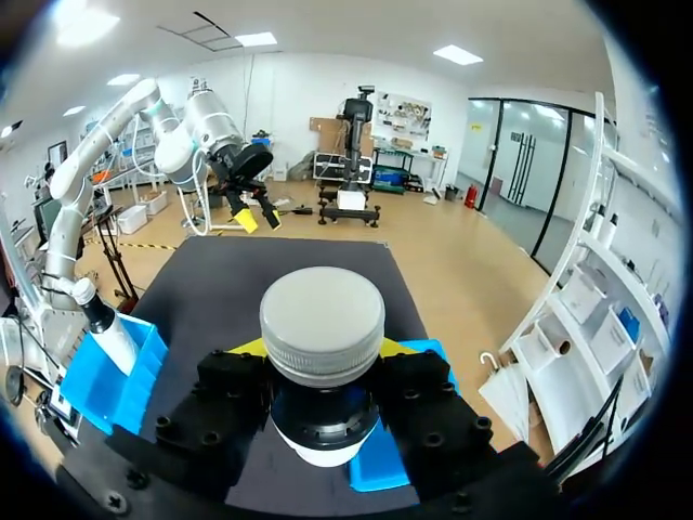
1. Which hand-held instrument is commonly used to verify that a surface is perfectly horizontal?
A spirit level
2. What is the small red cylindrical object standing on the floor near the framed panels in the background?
A fire extinguisher
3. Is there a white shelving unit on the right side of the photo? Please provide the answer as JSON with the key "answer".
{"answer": "yes"}
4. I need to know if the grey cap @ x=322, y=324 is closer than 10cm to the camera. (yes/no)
yes
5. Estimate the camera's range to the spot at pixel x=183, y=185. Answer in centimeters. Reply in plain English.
By my estimate, the spot at pixel x=183, y=185 is 46.8cm from the camera.
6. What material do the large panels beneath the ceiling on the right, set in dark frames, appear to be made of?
Clear glass
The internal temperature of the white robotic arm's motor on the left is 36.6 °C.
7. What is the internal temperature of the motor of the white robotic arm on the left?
The internal temperature of the motor is 36.6 °C.
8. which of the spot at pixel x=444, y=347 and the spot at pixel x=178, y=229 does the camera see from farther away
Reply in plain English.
As for the spot at pixel x=444, y=347 and the spot at pixel x=178, y=229, the farther away is the spot at pixel x=178, y=229.
